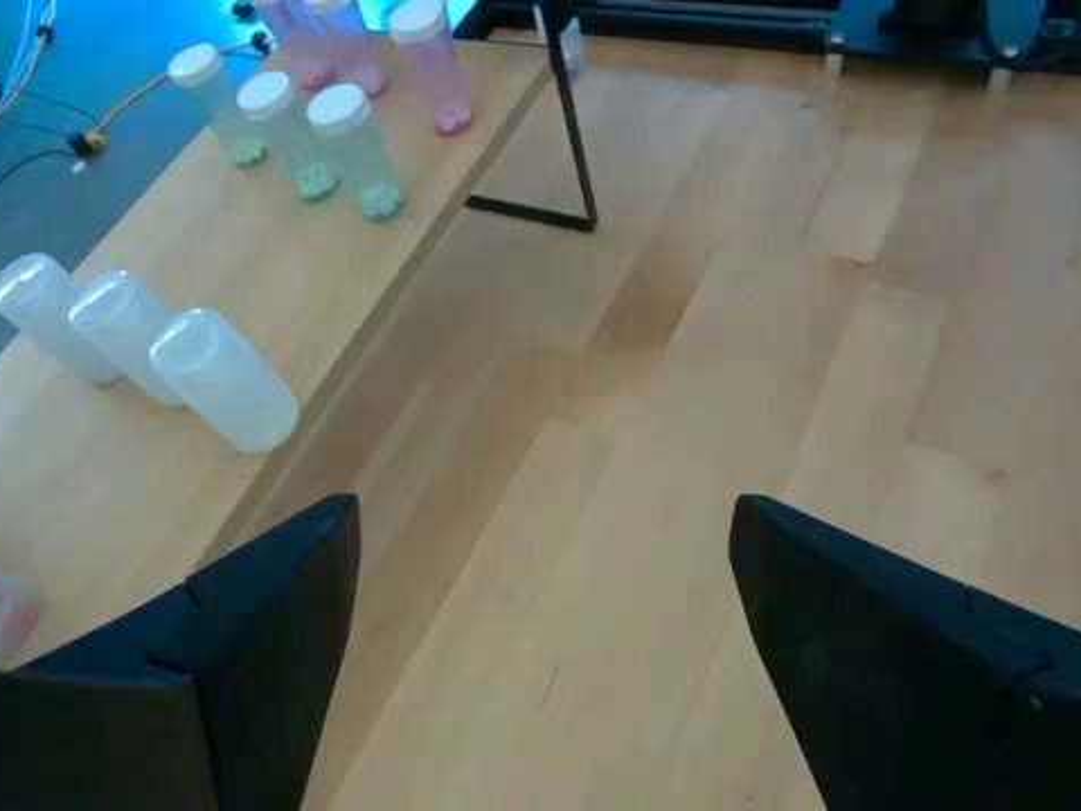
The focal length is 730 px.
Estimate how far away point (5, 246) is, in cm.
225.2
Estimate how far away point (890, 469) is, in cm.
38.3
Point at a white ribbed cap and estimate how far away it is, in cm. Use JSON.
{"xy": [269, 93], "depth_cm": 33.9}
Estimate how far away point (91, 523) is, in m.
0.314
